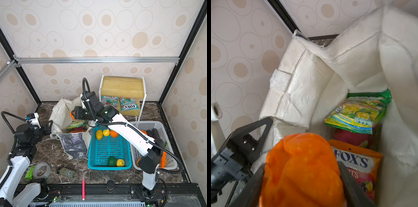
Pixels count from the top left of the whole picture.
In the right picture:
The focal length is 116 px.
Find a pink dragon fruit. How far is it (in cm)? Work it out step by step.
Location: (350, 137)
Edges: (335, 139), (373, 137)
Apparent span = sqrt((373 - 335)^2 + (139 - 137)^2) = 38 px
Real span: about 9.5 cm
Depth = focal length * real span / apparent span = 116 * 9.5 / 38 = 29.0 cm
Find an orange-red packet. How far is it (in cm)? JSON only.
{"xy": [357, 164], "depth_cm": 25.3}
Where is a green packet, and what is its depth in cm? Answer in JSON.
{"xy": [359, 114], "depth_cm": 28.4}
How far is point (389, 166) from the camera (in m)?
0.231
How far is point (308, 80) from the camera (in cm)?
25.4
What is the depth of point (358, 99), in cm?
33.8
